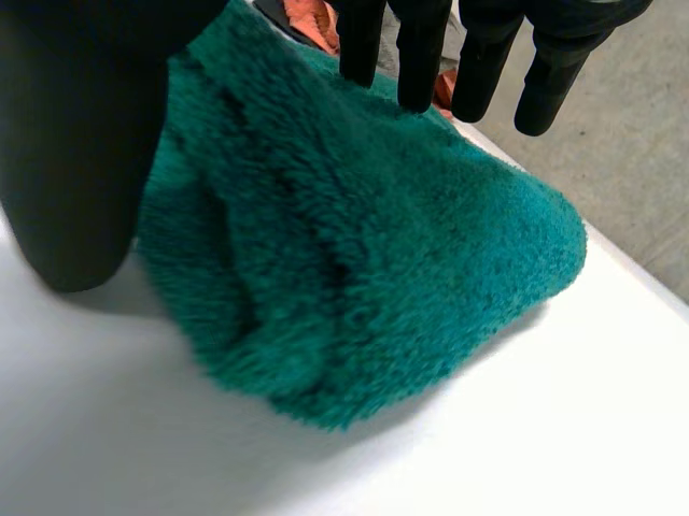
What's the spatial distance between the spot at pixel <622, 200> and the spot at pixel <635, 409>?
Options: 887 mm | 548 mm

548 mm

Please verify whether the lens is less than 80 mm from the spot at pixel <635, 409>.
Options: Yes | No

No

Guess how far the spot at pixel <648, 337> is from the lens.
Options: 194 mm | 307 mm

307 mm

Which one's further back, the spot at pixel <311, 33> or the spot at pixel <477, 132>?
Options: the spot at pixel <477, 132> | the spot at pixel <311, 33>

the spot at pixel <477, 132>

